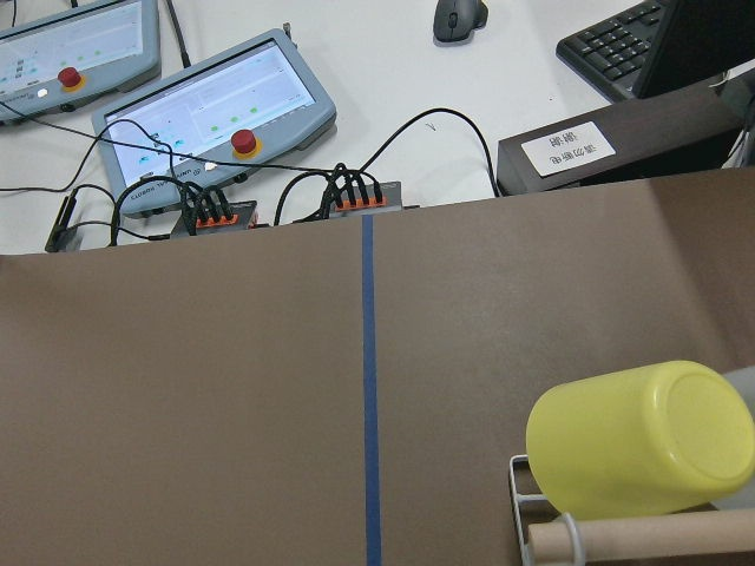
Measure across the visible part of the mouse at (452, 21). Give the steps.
True size ≈ 7.5 cm
Endpoints: (434, 21), (485, 21)
Size in pixels = 485 - 434 = 51 px
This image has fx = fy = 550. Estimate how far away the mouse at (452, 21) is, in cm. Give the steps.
Depth = focal length · true size / size in pixels = 550 · 7.5 / 51 = 80.9 cm
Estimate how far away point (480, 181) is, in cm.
63.7
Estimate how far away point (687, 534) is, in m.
0.192
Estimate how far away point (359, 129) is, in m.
0.711
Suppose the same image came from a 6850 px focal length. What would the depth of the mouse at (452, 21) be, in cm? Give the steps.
Depth = focal length · true size / size in pixels = 6850 · 7.5 / 51 = 1007.4 cm
